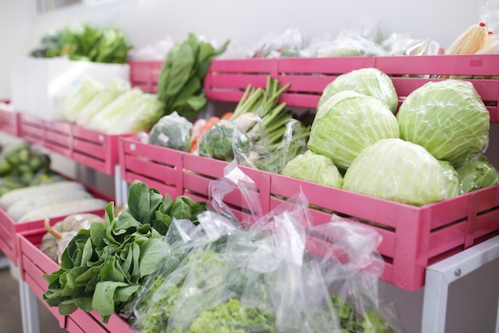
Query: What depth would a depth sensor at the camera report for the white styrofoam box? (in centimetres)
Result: 261
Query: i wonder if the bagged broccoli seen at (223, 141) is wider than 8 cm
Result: yes
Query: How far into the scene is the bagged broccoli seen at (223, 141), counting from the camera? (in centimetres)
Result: 172
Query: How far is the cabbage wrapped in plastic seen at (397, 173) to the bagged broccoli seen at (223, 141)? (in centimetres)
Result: 51
